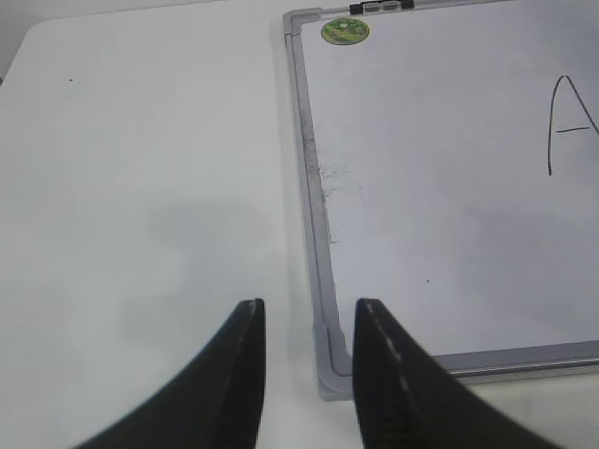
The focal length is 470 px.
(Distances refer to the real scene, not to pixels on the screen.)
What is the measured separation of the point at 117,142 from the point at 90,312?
0.591 ft

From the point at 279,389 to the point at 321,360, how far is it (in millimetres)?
32

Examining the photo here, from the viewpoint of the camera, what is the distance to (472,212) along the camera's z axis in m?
0.371

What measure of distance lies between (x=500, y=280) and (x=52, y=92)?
0.480 metres

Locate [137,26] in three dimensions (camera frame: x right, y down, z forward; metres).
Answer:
(-0.199, -0.243, 0.578)

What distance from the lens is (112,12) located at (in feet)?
1.979

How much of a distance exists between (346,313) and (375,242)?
0.063 meters

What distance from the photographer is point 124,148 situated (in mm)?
452

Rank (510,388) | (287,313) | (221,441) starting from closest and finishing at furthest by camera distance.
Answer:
1. (221,441)
2. (510,388)
3. (287,313)

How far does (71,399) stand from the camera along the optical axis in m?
0.315

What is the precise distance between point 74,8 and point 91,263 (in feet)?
1.295

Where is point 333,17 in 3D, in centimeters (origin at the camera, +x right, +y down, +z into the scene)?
(4.0, -24.0, 54.6)

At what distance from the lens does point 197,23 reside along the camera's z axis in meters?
0.572

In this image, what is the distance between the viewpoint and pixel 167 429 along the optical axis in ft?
0.221

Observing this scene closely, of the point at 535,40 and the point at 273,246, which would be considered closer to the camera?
the point at 273,246

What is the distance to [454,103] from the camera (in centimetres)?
44.6

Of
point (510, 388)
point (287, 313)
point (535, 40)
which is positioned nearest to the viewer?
point (510, 388)

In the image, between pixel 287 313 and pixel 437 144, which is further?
pixel 437 144

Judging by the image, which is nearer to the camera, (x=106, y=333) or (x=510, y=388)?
(x=510, y=388)

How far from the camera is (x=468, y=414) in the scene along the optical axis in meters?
0.071

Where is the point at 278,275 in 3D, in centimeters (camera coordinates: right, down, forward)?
(-1.6, 3.8, 35.8)

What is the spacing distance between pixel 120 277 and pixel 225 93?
0.730 feet

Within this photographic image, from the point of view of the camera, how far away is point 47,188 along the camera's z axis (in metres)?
0.429
